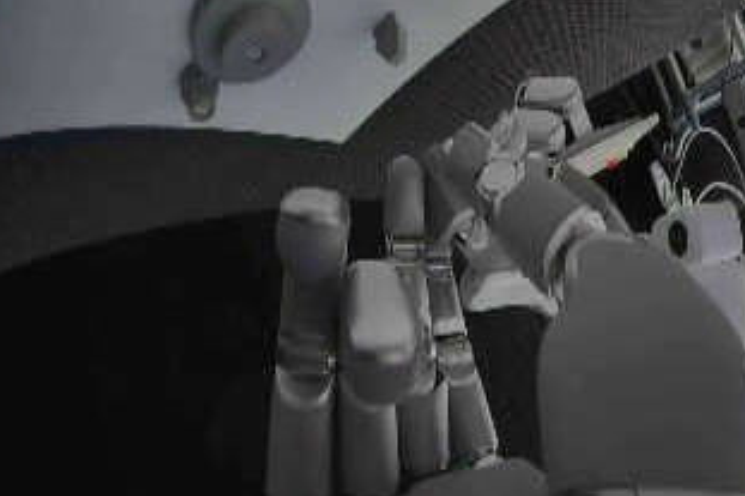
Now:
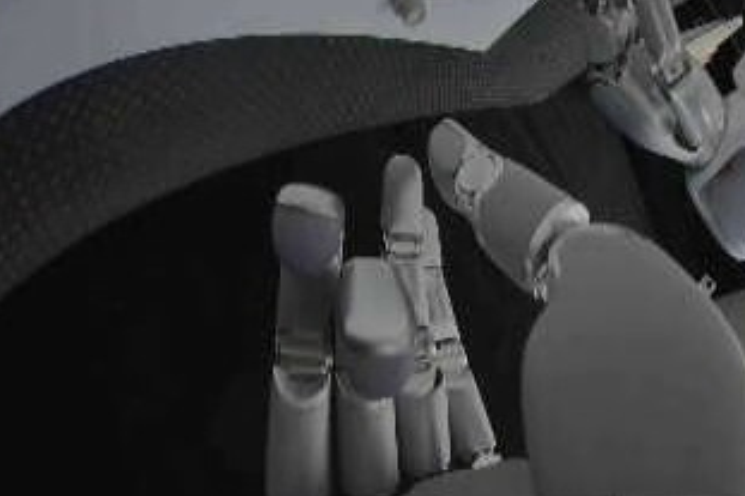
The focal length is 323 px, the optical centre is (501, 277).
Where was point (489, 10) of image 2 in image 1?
[333, 97]
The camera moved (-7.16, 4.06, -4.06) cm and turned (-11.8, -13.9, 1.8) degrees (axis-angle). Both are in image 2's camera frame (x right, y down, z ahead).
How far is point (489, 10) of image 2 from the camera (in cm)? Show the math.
Match in image 1: (333, 97)
Lens distortion: too large to triangulate
Estimated depth ~ 25.6 cm
